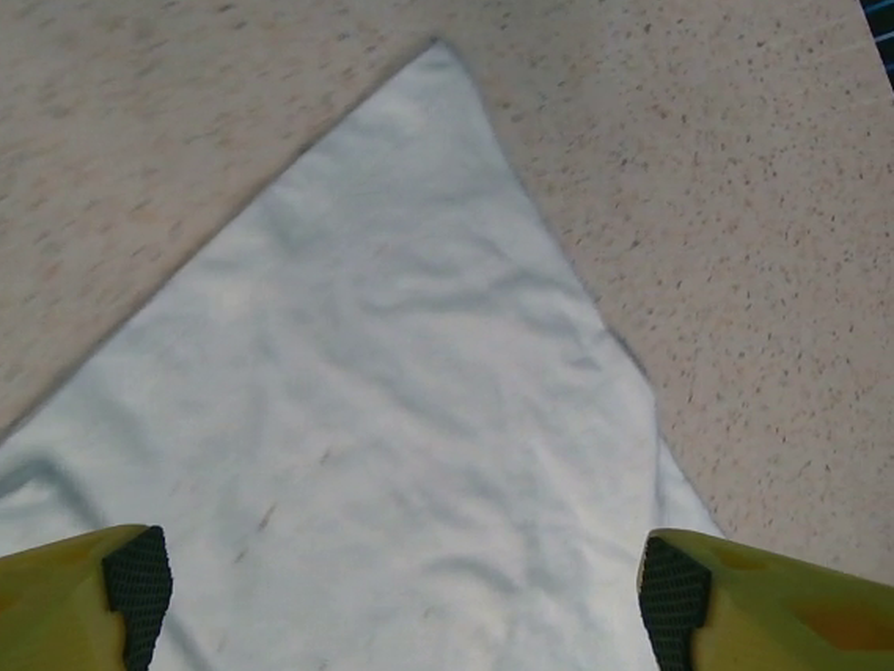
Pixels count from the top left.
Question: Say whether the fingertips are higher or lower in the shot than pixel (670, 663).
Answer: higher

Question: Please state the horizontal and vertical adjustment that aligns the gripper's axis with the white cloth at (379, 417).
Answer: left by 0.8cm; down by 6.3cm

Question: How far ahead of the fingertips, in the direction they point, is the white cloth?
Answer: approximately 12.8cm

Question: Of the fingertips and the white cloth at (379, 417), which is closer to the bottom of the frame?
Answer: the fingertips

